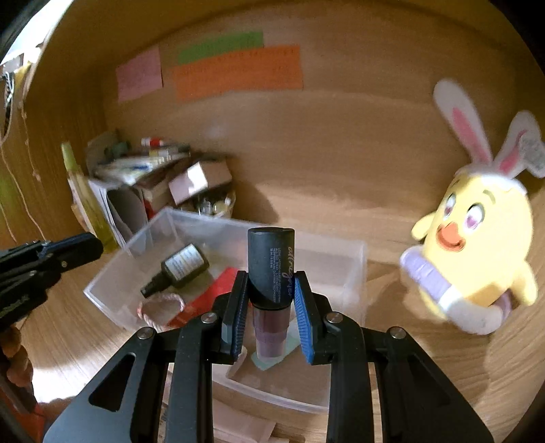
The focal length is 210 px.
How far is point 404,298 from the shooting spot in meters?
0.21

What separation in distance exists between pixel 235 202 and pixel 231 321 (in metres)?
0.30

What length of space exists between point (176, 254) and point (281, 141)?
0.671 feet

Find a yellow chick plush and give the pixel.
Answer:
[477,253]

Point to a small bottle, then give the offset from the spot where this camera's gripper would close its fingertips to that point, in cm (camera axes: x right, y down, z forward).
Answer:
(271, 273), offset (0.1, -1.2, -2.2)

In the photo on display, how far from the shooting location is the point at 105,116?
0.35 metres

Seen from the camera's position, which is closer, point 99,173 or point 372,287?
point 372,287

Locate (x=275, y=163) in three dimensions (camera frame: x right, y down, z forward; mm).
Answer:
(11, -92, 300)

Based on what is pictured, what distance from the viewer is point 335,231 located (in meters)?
0.33

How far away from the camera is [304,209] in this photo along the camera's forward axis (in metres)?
0.33

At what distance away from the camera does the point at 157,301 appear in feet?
0.75

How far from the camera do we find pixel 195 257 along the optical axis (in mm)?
249

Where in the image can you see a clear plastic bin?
[355,273]

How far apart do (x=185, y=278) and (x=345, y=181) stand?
0.812ft

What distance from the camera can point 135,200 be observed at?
0.28m

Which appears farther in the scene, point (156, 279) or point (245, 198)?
point (245, 198)

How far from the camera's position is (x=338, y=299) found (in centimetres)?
23.0

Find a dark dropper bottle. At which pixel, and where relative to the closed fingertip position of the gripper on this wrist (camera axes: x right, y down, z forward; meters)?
[180, 267], offset (-0.107, 0.014, 0.106)

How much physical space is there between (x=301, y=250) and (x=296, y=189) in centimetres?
11.9

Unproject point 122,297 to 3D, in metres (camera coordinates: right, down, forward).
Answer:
(-0.177, 0.086, 0.200)

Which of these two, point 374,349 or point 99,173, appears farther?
point 99,173
